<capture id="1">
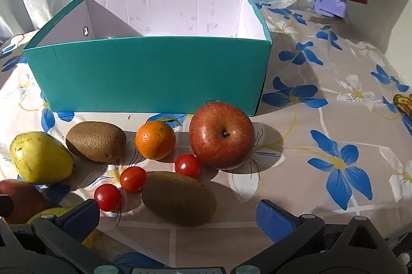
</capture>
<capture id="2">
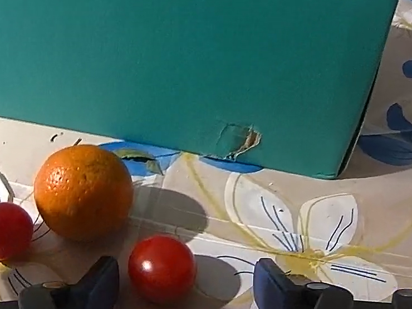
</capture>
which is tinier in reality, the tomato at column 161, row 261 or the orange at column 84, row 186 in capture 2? the tomato
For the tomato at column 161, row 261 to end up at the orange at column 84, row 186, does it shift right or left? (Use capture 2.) left
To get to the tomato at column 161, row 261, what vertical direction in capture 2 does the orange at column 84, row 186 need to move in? down
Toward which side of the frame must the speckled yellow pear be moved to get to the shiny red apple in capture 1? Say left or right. right
